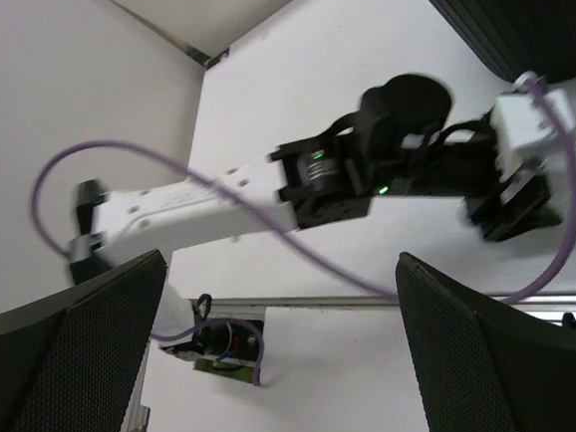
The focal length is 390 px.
Q: How far away does the spot at (285,259) sit from the point where this was shot?
A: approximately 70 cm
Q: Is the spot at (75,420) nearer than 20 cm to the camera or not?
A: yes
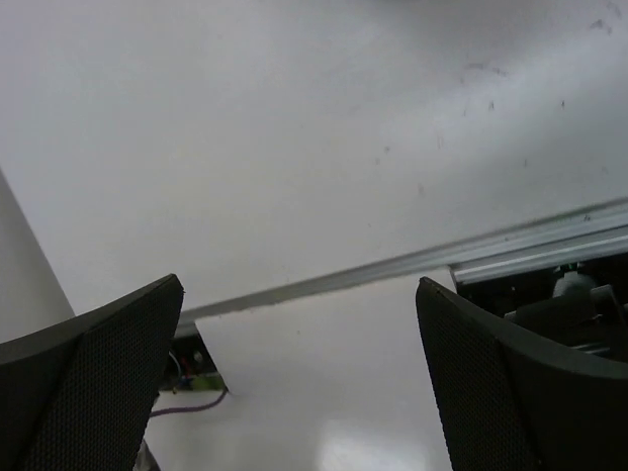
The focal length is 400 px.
Q: How far away does the spot at (550,79) sit from the point where this was shot?
A: approximately 30 cm
Q: Is the spot at (534,308) nearer than 20 cm to the camera or not?
A: no
